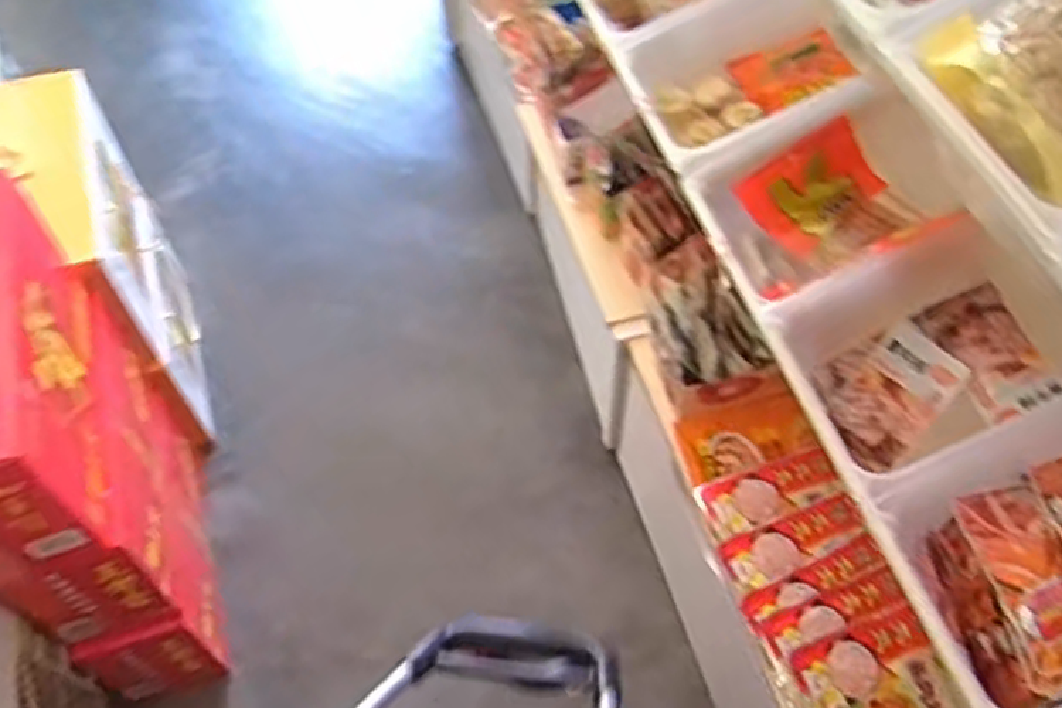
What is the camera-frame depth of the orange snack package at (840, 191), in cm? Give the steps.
Edges: (808, 134), (892, 243)
True span across the view ≈ 15.1 cm
Span in the image = √((892 − 808)² + (243 − 134)²) = 138 px
Focal length ≈ 910 px
Depth = focal length × true span / span in the image = 910 × 15.1 / 138 = 99.6 cm
